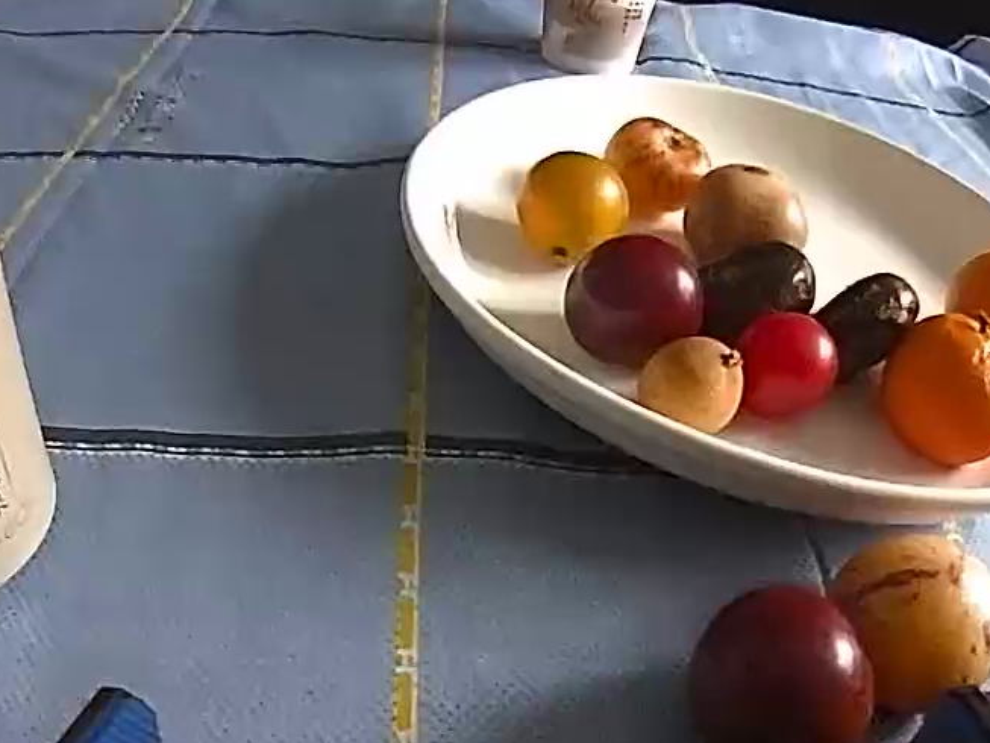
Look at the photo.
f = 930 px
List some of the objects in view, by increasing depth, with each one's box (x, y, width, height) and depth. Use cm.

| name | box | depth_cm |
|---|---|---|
| red cherry tomato | [737, 311, 101, 108] | 25.1 |
| dark purple fruit | [564, 235, 139, 132] | 25.7 |
| dark purple fruit | [817, 273, 103, 111] | 26.2 |
| dark purple fruit | [699, 241, 117, 103] | 27.4 |

